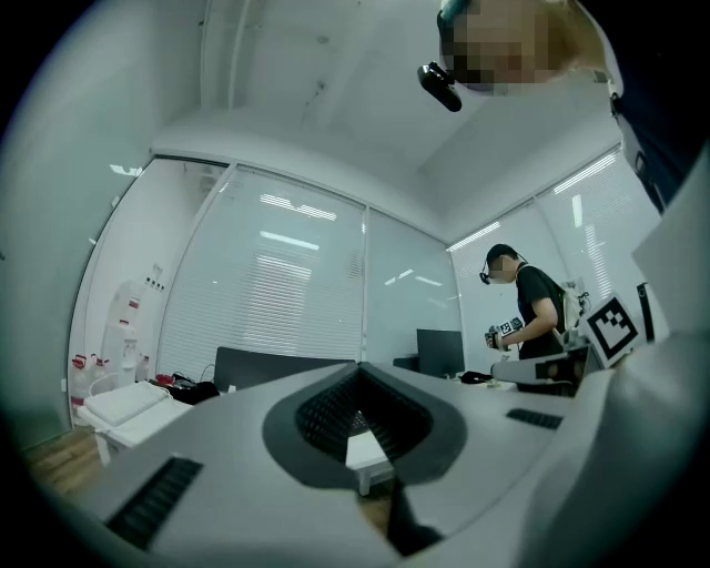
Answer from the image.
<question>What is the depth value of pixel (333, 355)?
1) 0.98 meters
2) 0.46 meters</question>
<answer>1</answer>
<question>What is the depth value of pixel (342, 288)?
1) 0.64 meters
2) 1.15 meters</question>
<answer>2</answer>
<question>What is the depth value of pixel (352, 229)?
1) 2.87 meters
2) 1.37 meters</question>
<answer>2</answer>
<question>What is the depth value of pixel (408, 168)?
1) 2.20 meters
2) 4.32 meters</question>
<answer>1</answer>
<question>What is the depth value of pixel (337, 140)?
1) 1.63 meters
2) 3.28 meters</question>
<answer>1</answer>
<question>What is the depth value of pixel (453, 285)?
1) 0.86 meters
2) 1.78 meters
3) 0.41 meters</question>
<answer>2</answer>
